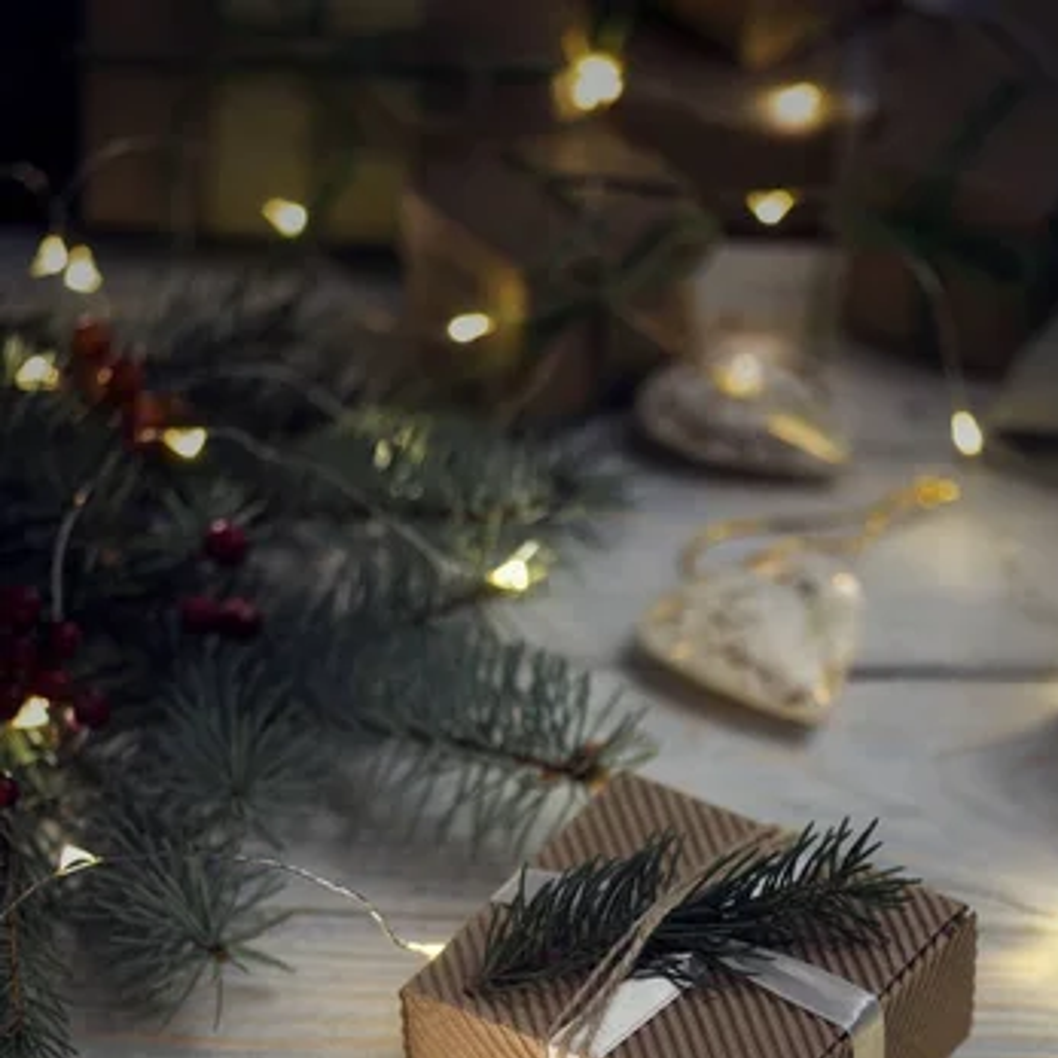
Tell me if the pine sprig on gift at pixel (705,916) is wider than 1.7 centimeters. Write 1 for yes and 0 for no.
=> 1
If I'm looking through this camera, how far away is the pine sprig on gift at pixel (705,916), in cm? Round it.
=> 90 centimeters.
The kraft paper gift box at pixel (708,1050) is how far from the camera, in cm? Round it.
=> 87 centimeters.
